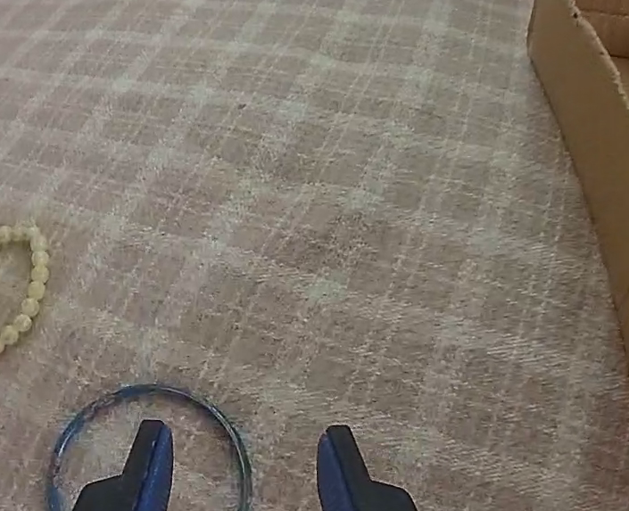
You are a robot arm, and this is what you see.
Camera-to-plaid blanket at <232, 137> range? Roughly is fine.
9 inches.
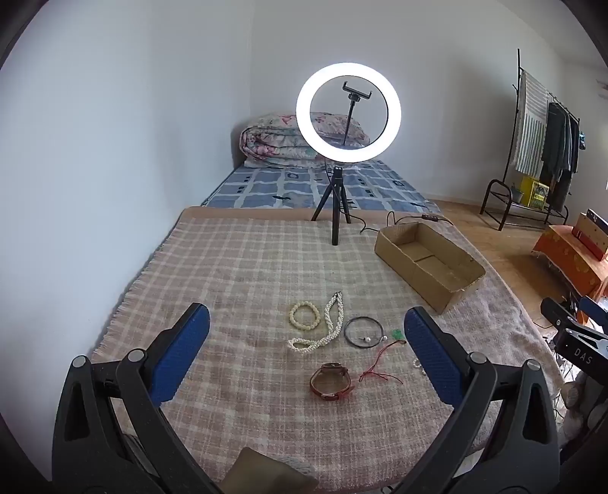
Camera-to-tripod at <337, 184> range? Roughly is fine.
24 inches.
